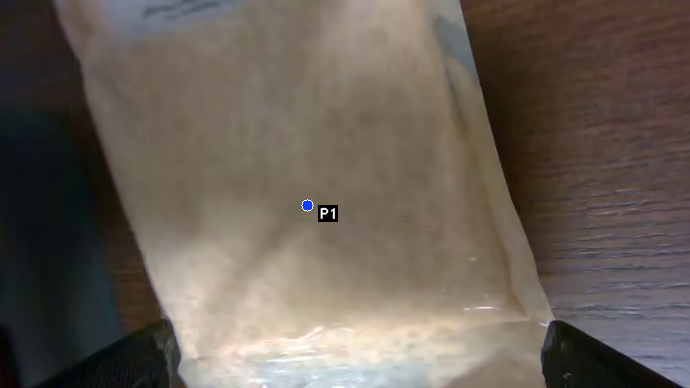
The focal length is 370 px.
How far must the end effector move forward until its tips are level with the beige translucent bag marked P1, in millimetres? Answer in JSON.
{"result_mm": 35}
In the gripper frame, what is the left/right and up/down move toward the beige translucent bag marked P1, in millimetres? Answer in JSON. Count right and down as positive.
{"right_mm": -17, "down_mm": -22}
